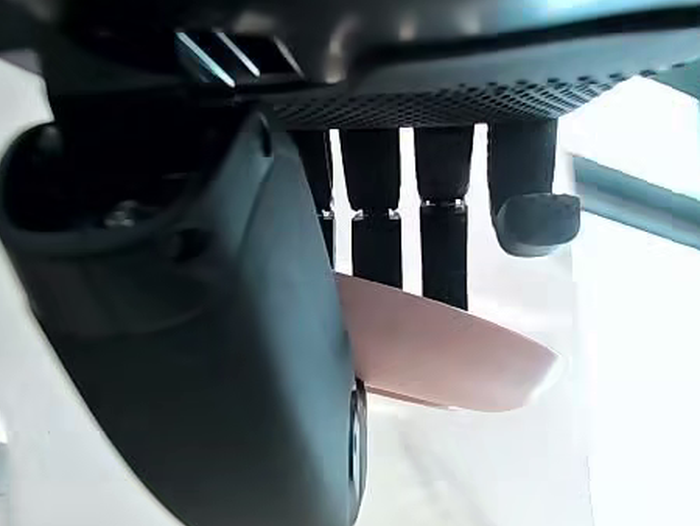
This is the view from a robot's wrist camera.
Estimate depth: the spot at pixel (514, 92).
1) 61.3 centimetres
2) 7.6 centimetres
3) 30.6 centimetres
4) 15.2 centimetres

2

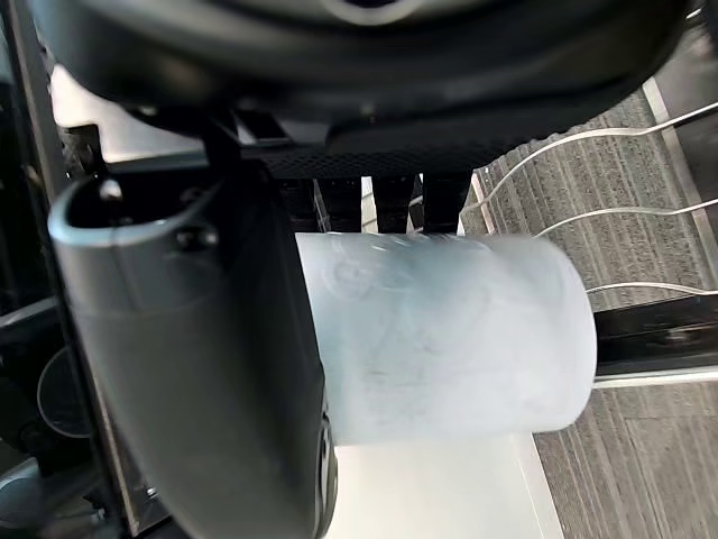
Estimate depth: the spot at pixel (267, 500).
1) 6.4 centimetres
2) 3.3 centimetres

1

